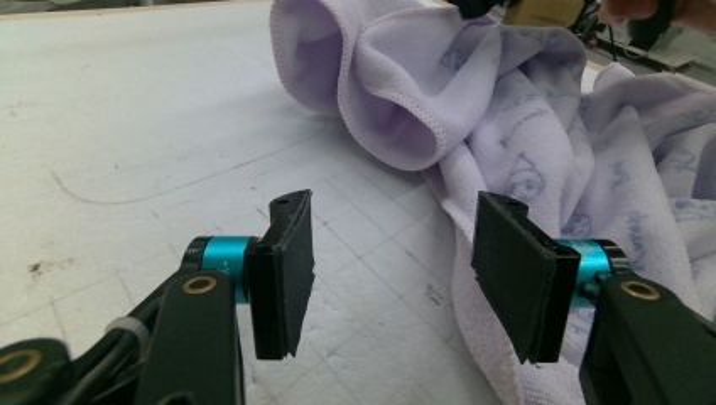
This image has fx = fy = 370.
Given the spot at pixel (264, 41) and the spot at pixel (426, 368), return the one farther from the camera.

spot at pixel (264, 41)

Which of the spot at pixel (152, 316) and the spot at pixel (531, 19) is at the front, depth-wise?

spot at pixel (152, 316)

Given the spot at pixel (179, 232) and the spot at pixel (370, 367), return the one closer to the camera.

spot at pixel (370, 367)

